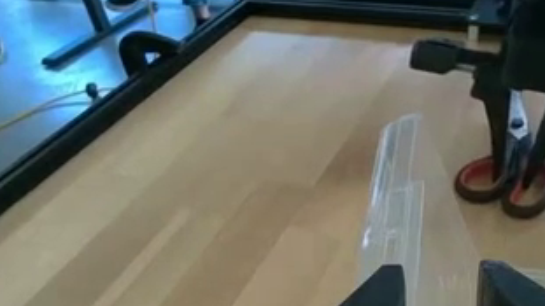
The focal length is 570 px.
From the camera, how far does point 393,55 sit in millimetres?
661

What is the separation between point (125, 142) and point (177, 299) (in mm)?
235

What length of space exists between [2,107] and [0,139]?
32.7 cm

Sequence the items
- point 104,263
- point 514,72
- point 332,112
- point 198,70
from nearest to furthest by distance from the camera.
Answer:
point 514,72 → point 104,263 → point 332,112 → point 198,70

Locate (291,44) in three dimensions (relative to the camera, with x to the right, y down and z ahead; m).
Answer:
(0.027, -0.135, 0.728)

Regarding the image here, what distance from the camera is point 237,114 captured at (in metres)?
0.604

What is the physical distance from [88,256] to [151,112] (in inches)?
8.52

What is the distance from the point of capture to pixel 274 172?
19.91 inches

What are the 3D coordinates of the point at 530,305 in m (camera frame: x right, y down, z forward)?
(0.038, 0.022, 0.077)

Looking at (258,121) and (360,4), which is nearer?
(258,121)

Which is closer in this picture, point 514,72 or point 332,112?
point 514,72

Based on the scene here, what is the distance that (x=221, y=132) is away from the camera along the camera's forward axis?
0.578 meters

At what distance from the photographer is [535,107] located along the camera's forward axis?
505mm

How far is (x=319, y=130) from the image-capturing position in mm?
551

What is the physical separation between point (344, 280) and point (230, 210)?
126 millimetres

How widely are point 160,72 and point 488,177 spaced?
410mm

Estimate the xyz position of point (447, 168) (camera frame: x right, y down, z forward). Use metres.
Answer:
(0.148, 0.013, 0.465)

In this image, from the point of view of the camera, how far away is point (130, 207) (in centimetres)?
50.1

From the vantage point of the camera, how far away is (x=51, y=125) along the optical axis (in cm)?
289.8

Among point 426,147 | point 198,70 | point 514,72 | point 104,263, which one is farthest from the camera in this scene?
point 198,70

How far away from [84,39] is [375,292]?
3819mm

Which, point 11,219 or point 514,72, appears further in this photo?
point 11,219

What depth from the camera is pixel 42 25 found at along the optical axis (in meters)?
4.068
